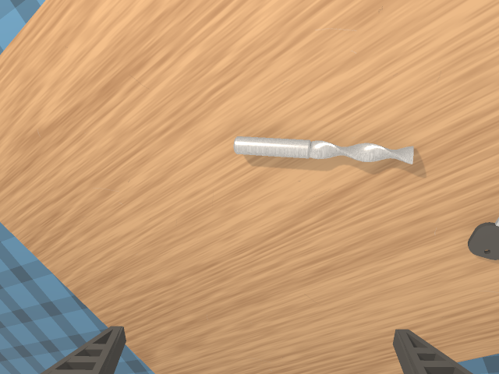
how far is the drill bit off the gripper centerline, left or right (cm)?

right 3.9cm

Left/right offset of point 248,62 with respect to the end effector (cm)?

left 0.8cm

To line the hand up with point 178,340, how far left or right, and how far up or down (cm)?

left 8.1cm and down 22.3cm

From the tips of the fingers, how far forward along the approach axis is the key (cm)?

about 13.7cm

How far is the drill bit in front of your fingers, counting only the direction they point (cm)?

about 15.4cm

Does reaching the key mean moving the hand left or right?

right

Would moving the gripper 30cm in its pointing direction leave it still before point 178,340? Yes or no?

no

Please report the distance between the fingertips and point 117,244. (in cm)

about 27.0cm

